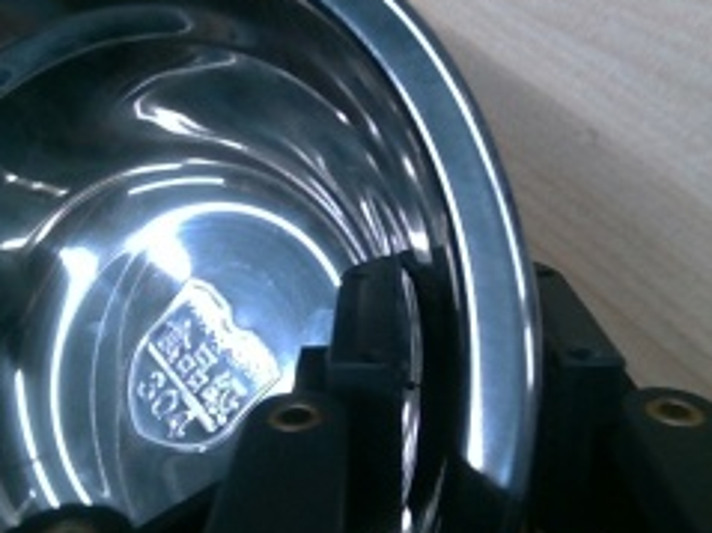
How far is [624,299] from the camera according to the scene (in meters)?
0.131

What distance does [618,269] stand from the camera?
13.2 cm

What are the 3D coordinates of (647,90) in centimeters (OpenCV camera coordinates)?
(6.3, -3.8, 13.6)

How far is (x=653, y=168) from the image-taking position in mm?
133

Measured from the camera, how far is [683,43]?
13.6cm

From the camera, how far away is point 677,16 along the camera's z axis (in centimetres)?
13.7

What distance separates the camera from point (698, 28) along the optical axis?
5.31 inches

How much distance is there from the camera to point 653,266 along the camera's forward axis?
130mm

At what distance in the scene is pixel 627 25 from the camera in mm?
140

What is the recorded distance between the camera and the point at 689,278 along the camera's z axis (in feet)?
0.416
